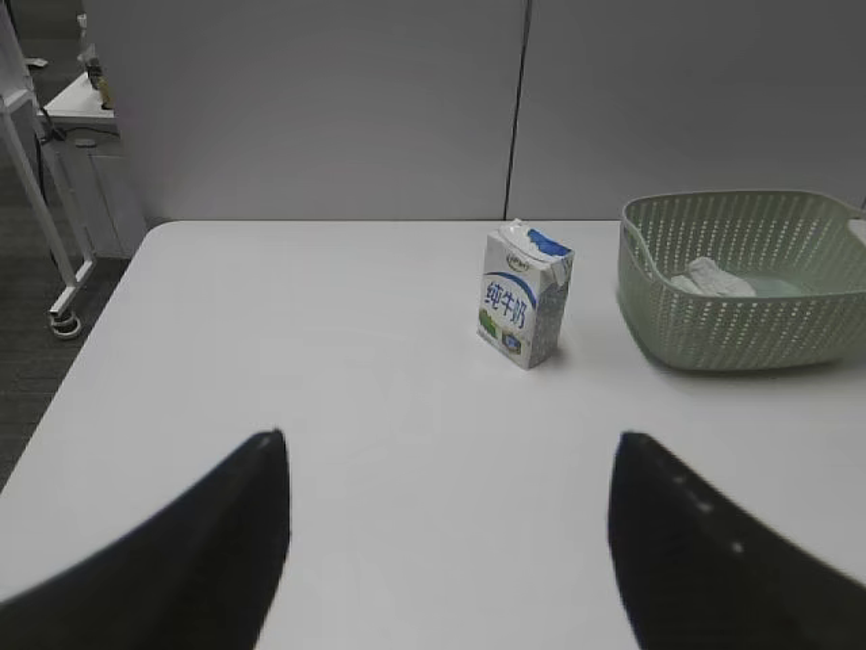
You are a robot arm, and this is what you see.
Please report the left/right offset of the blue-and-white carton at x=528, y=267 from the gripper.

65 millimeters right

remaining end effector advance to the blue-and-white carton?

roughly 384 millimeters

